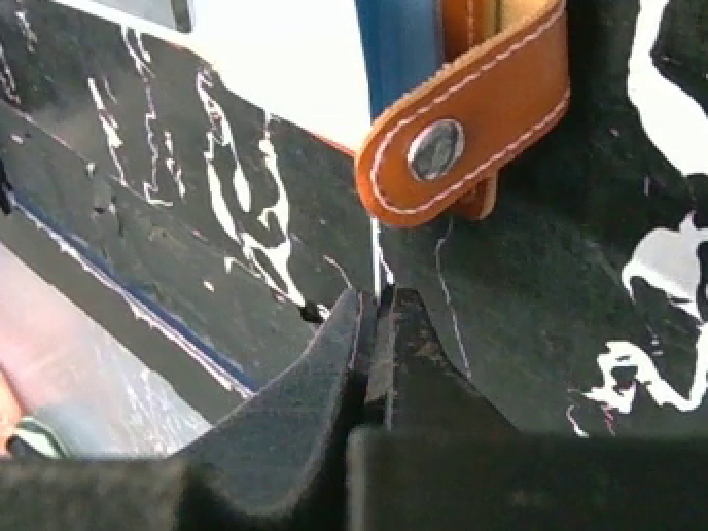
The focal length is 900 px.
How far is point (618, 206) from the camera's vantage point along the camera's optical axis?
0.150 meters

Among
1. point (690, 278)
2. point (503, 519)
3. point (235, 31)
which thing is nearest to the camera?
point (503, 519)

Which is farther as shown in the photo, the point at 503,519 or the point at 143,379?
the point at 143,379

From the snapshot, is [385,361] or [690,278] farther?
[690,278]

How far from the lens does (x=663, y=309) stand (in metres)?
0.155

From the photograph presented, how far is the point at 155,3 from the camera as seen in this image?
0.206m

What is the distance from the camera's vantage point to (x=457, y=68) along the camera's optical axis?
118mm

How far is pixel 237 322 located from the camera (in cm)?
32.1

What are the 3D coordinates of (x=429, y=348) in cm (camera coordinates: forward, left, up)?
(11.3, -1.0, -1.0)

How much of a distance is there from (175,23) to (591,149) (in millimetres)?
105

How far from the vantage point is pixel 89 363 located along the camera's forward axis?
530 millimetres

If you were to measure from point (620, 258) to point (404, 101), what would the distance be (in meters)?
0.062

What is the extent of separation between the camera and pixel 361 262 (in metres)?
0.229

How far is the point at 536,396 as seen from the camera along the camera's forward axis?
20.0cm

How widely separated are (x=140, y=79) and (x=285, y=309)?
83mm

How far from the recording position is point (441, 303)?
0.211m

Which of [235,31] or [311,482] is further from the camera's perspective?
[235,31]

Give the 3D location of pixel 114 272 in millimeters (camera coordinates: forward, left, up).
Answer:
(398, 103, -2)

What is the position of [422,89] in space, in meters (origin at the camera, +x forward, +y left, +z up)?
(0.117, -0.009, 0.023)

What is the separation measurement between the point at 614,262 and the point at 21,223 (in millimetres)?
382

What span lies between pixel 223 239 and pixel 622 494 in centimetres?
26.2

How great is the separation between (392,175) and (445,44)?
0.040 metres

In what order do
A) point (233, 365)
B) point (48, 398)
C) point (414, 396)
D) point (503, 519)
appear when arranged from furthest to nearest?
point (48, 398), point (233, 365), point (414, 396), point (503, 519)
